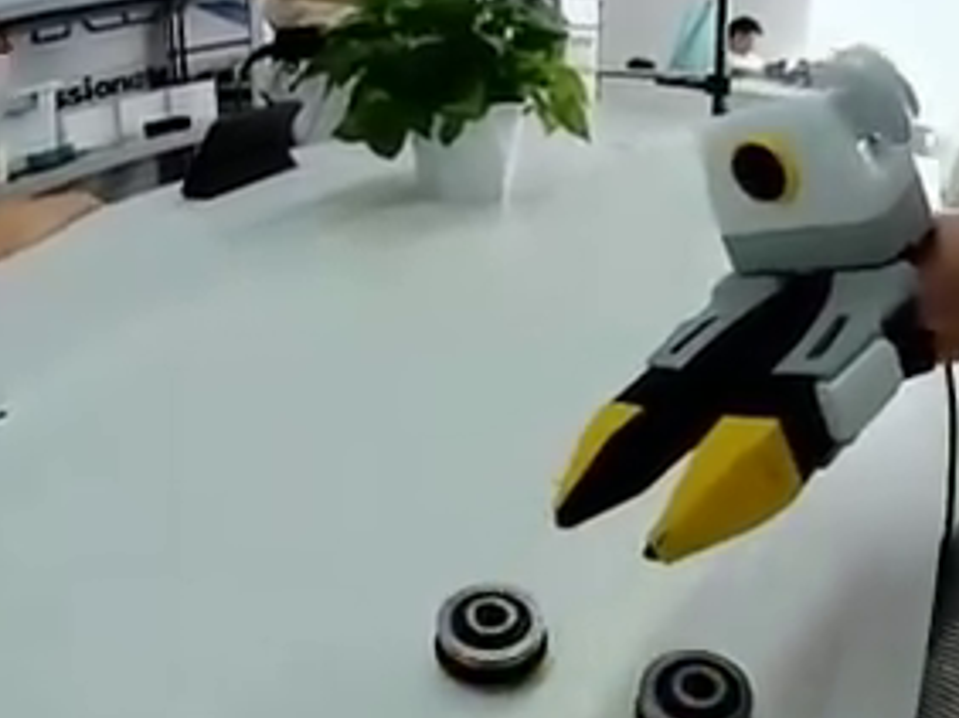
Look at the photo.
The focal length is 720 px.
1. With a gradient filter shading the upper part of the frame, which of the small round metal wheel at (494,638) or the plant at (426,59) receives heavier shading?
the plant
2. Is it true that the plant at (426,59) is closer to the camera than the small round metal wheel at (494,638)?
no
3. Suppose a lens blur is added that grows stronger with distance from the camera. Which of the plant at (426,59) or the small round metal wheel at (494,638) would be more blurred?
the plant
